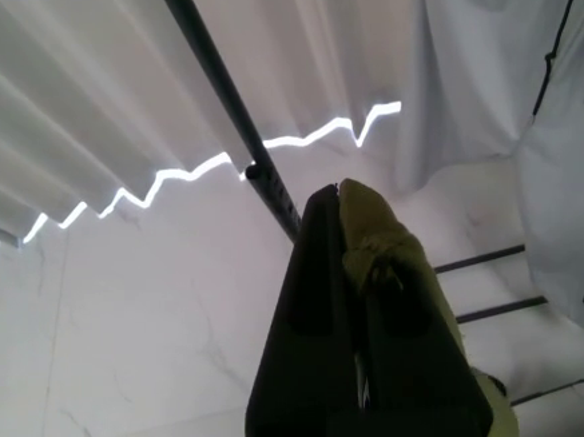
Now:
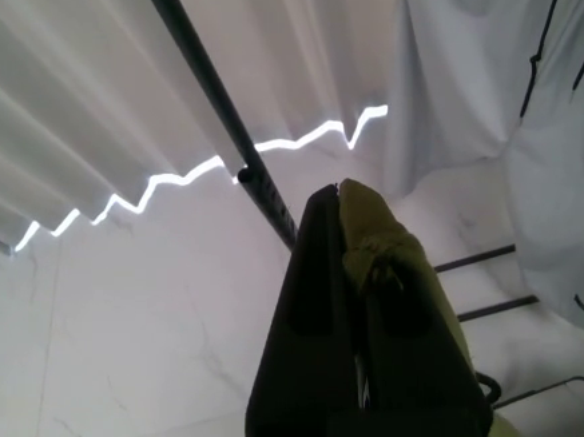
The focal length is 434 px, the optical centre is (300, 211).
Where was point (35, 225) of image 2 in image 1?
[43, 217]
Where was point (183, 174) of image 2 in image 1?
[190, 169]
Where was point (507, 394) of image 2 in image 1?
[512, 396]
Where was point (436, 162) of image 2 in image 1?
[445, 161]
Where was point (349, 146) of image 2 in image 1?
[357, 143]
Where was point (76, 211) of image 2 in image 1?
[84, 204]
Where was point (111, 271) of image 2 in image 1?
[118, 265]
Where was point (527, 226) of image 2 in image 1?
[537, 226]
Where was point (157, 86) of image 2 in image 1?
[165, 80]
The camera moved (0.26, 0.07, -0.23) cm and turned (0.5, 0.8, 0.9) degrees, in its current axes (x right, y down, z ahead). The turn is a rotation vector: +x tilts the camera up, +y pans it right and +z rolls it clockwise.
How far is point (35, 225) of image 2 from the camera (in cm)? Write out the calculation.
In image 1: (43, 217)
Lens distortion: small
With the camera's turn undone = (43, 217) rotated by (-0.5, -0.8, -0.9) degrees = (35, 225)
Shift in x = 35 − 35 = 0 px, too small to triangulate
Estimated depth ≈ 157.1 cm
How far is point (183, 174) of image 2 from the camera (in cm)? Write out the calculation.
In image 1: (190, 169)
Lens distortion: small
With the camera's turn undone = (190, 169) rotated by (-0.5, -0.8, -0.9) degrees = (183, 174)
Shift in x = 183 − 183 = 0 px, too small to triangulate
Estimated depth ≈ 154.7 cm
